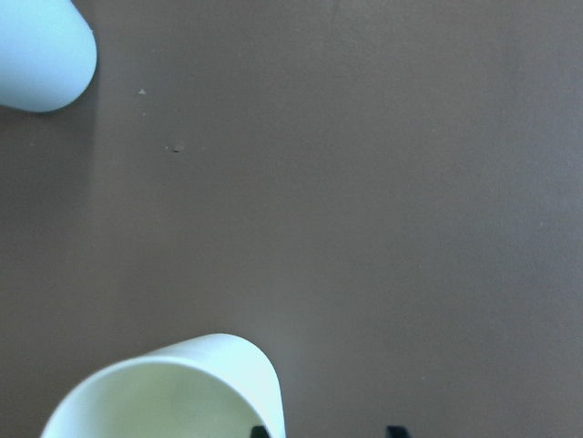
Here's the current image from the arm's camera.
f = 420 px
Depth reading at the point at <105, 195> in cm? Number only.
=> 21.6
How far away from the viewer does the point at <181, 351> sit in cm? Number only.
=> 17.4
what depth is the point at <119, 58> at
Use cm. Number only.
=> 22.0
